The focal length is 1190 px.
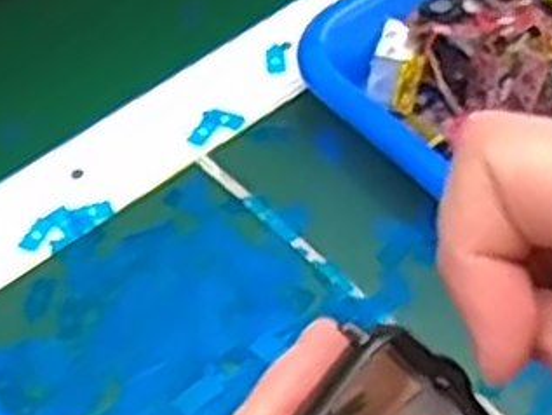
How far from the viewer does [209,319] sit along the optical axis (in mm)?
386

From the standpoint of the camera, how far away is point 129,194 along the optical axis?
1.385 feet

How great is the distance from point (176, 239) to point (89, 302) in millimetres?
36

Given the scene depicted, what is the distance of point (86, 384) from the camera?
1.230 ft

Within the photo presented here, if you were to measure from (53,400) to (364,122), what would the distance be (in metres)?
0.136

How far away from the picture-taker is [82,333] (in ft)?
1.272

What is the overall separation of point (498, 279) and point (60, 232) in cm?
22.9

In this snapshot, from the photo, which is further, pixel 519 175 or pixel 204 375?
pixel 204 375

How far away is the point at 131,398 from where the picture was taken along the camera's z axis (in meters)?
0.371

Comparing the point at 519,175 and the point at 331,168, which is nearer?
the point at 519,175

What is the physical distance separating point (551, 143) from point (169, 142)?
0.801 ft

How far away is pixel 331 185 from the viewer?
0.419 metres

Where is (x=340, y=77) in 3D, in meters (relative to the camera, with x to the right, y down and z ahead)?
(0.023, -0.045, 0.415)

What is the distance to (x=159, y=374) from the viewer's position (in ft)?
1.231

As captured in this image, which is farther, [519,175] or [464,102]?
[464,102]

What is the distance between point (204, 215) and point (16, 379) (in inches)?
3.33

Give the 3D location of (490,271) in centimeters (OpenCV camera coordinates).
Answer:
(3.8, 1.1, 21.4)

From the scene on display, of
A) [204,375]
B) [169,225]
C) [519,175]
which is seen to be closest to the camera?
[519,175]

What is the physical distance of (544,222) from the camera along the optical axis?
0.210m

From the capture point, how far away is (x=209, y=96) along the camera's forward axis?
0.454 metres

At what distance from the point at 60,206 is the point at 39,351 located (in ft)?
0.194

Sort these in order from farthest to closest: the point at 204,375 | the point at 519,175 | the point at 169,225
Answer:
the point at 169,225, the point at 204,375, the point at 519,175

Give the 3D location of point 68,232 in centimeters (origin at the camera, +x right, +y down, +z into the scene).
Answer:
(-7.1, 0.9, 41.2)
